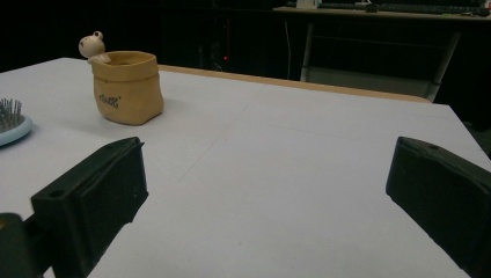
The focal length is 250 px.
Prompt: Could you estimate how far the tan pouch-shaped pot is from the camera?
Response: 289 mm

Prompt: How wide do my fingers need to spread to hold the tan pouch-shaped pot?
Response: 81 mm

